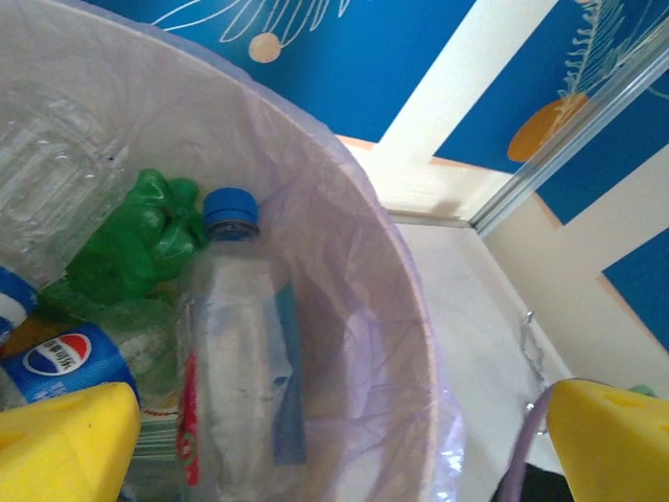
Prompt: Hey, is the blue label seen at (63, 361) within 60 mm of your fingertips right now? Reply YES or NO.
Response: NO

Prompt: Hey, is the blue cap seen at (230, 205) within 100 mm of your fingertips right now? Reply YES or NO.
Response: NO

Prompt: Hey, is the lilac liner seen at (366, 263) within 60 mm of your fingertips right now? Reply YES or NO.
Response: NO

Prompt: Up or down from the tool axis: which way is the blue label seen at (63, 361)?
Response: down

